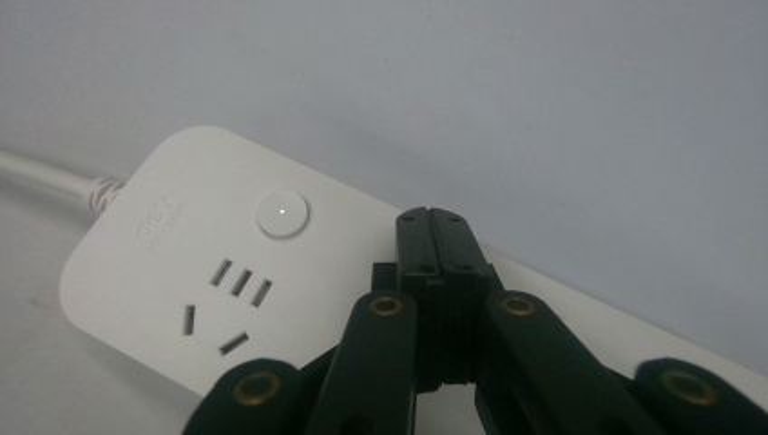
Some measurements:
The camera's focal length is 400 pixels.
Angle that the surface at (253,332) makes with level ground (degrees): 1 deg
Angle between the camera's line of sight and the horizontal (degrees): 70 deg
